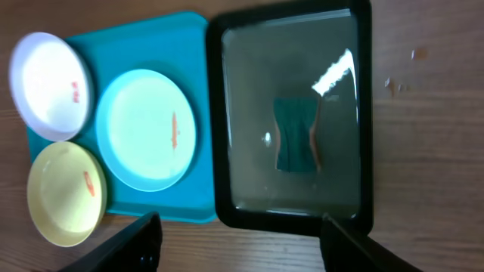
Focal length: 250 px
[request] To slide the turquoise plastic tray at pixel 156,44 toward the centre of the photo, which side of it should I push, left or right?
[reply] Left
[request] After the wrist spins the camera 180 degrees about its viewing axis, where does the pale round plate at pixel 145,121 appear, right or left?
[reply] Right
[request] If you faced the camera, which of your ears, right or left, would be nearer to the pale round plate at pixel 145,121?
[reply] Right
